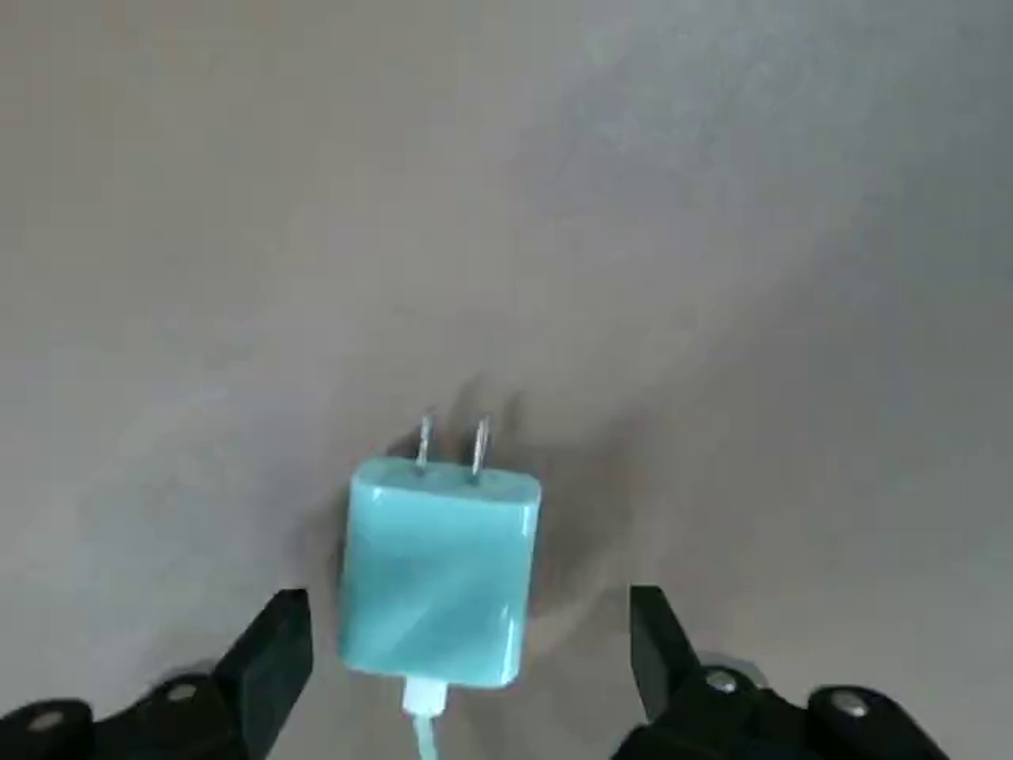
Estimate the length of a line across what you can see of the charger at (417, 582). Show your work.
Actual span ≈ 4.0 cm
Endpoints: (343, 575), (527, 594)
Span in pixels = √((527 - 343)² + (594 - 575)²) = 185 px
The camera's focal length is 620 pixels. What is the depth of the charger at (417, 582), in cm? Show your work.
Distance from the camera = focal length × actual span / span in pixels = 620 × 4.0 / 185 = 13.4 cm
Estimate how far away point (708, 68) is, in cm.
14.3
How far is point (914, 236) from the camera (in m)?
0.15
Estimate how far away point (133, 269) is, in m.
0.15
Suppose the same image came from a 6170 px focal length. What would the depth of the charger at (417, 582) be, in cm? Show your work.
Distance from the camera = focal length × actual span / span in pixels = 6170 × 4.0 / 185 = 133.4 cm
